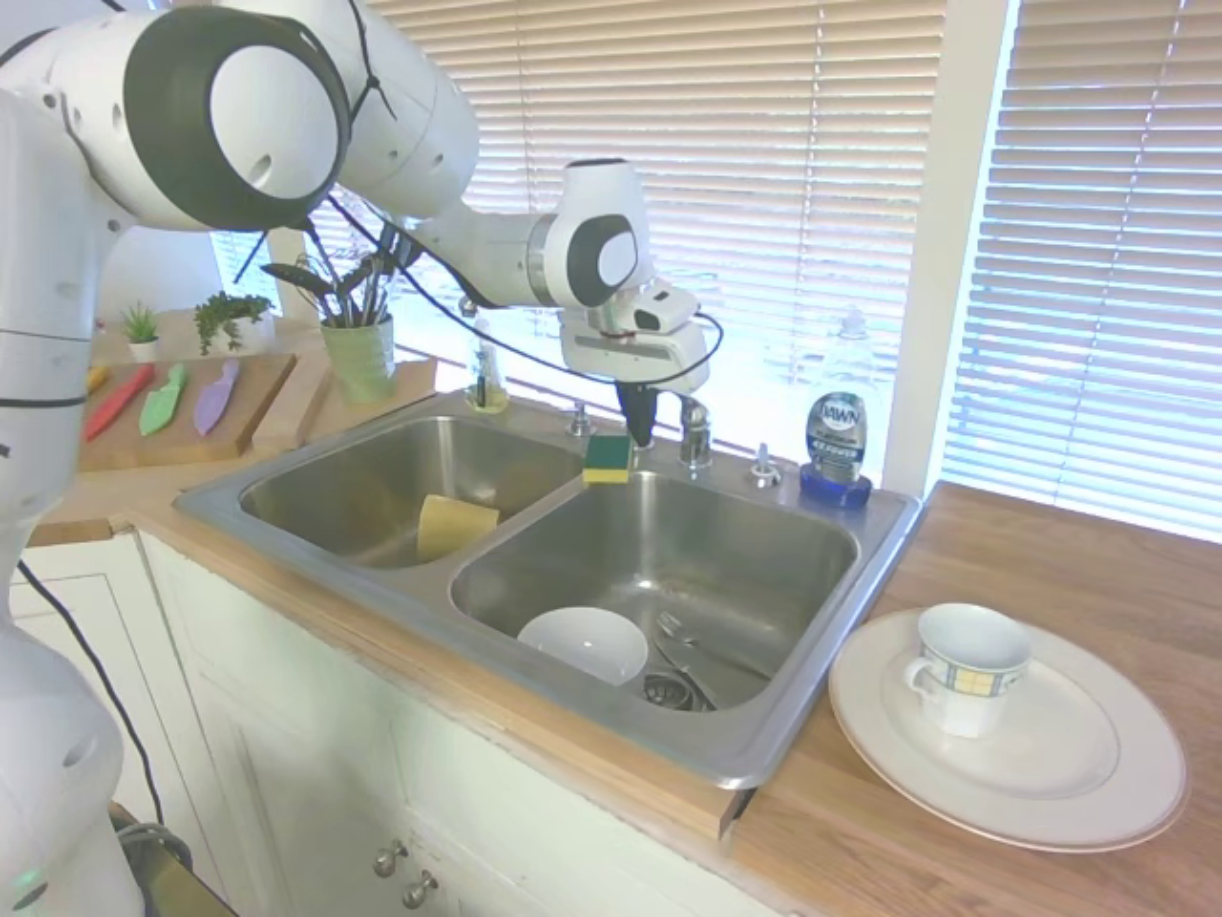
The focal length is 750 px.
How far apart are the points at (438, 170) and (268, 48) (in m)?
0.174
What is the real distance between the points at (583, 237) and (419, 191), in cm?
19.9
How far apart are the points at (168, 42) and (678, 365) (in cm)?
56.4
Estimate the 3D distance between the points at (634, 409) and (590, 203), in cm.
27.0
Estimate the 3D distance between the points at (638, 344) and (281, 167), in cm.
51.6
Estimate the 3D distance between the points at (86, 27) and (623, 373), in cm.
59.7
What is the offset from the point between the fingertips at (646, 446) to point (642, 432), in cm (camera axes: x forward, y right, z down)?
-2.5, -0.6, -1.6
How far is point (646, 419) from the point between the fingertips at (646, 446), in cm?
5.0
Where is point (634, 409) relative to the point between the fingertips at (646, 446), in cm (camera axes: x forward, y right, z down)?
-3.8, -1.6, -4.3
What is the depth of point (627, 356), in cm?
86.4
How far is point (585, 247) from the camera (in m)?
0.695
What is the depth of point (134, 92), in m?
0.331
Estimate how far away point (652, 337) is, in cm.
81.1
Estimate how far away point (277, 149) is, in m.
0.361
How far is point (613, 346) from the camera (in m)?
0.873
